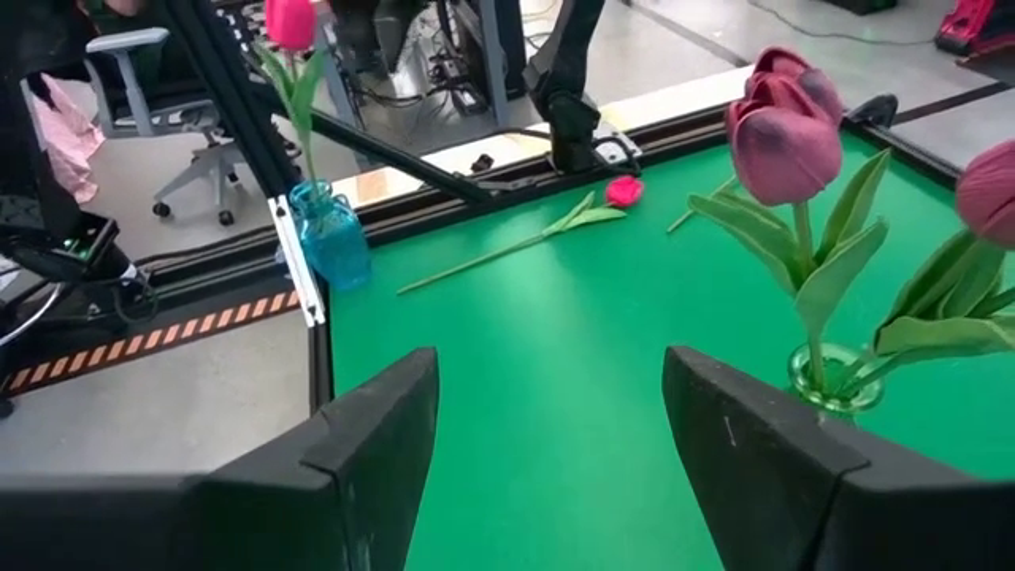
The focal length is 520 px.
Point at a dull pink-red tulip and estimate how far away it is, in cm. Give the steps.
Position in the image: (784, 141)
Edge pixels: (780, 107), (792, 202)
Apparent span = sqrt((792 - 780)^2 + (202 - 107)^2) = 96 px
Real span ≈ 3.3 cm
Depth = focal length * real span / apparent span = 520 * 3.3 / 96 = 17.9 cm
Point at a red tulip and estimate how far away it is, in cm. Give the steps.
Position in the image: (985, 189)
Edge pixels: (985, 153), (985, 238)
Apparent span = 238 - 153 = 85 px
Real span ≈ 2.4 cm
Depth = focal length * real span / apparent span = 520 * 2.4 / 85 = 14.7 cm
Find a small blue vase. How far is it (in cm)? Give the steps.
Position in the image: (333, 238)
Edge pixels: (300, 243), (360, 227)
Apparent span = sqrt((360 - 300)^2 + (243 - 227)^2) = 62 px
Real span ≈ 6.8 cm
Depth = focal length * real span / apparent span = 520 * 6.8 / 62 = 57.0 cm
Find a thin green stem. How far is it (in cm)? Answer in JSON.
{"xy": [536, 238], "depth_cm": 63.8}
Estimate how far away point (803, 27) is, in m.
2.917
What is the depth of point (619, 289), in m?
0.560
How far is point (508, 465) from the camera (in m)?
0.432
